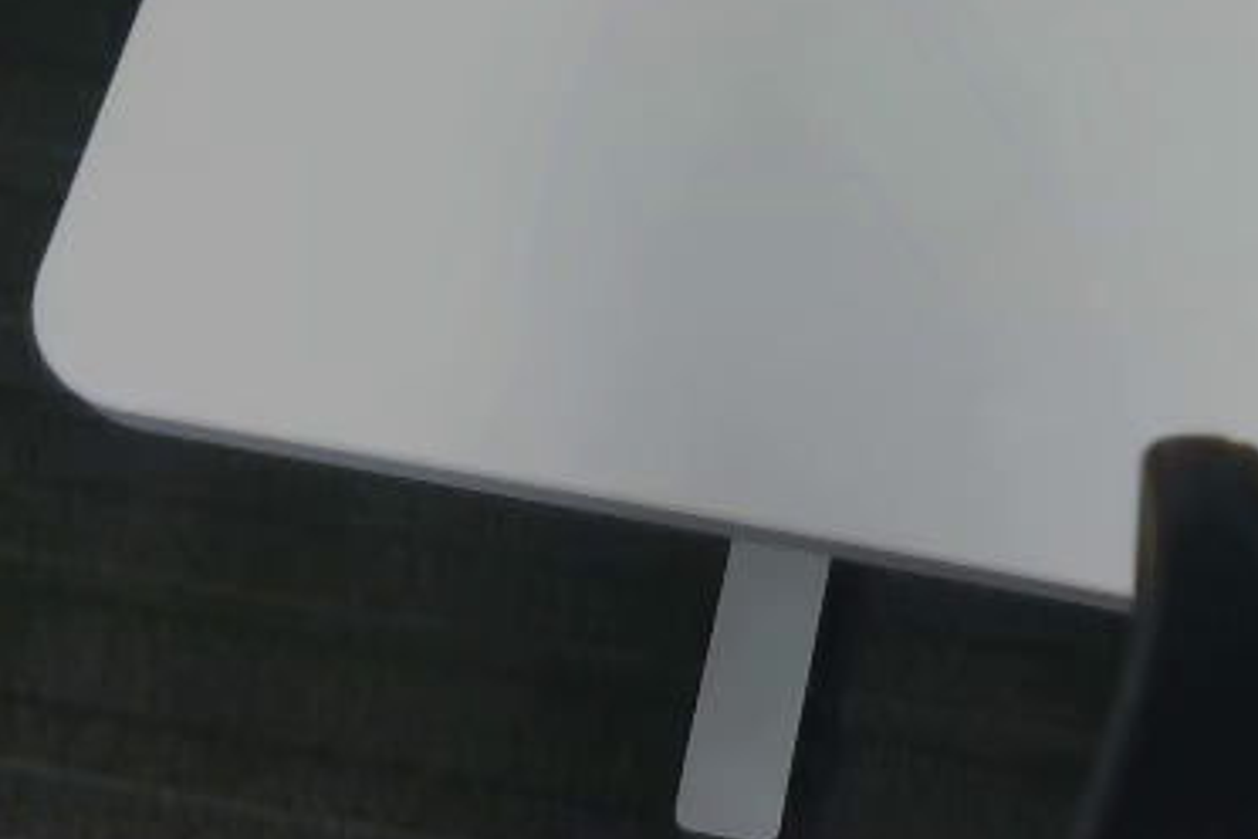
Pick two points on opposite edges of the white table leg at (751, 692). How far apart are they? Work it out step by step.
Real size ≈ 6.7 cm
Edge pixels: (702, 683), (802, 703)
Size in the image = √((802 − 702)² + (703 − 683)²) = 102 px
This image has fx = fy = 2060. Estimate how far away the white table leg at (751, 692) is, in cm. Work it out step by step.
Distance from the camera = focal length × real size ÷ size in the image = 2060 × 6.7 ÷ 102 = 135.3 cm
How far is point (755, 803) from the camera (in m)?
1.341
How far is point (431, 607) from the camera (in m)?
1.431
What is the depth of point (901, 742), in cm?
137.5
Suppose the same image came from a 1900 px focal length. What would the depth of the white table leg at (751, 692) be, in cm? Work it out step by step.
Distance from the camera = focal length × real size ÷ size in the image = 1900 × 6.7 ÷ 102 = 124.8 cm
